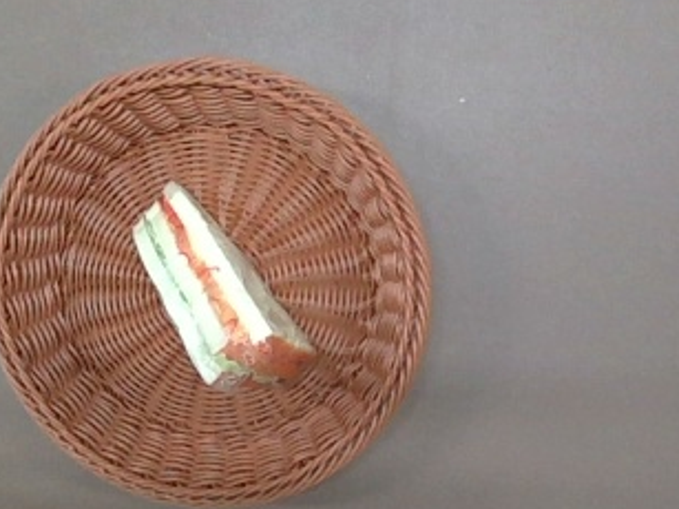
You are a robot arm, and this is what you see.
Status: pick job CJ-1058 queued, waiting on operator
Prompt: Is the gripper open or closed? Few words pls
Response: Can't tell, gripper not in view

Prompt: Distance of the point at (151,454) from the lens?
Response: 59.3 centimeters

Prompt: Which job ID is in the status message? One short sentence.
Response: The job ID is CJ-1058.

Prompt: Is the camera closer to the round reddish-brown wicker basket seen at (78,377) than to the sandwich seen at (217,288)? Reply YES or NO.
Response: NO

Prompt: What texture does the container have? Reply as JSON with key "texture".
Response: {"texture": "woven"}

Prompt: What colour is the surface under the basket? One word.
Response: Grey

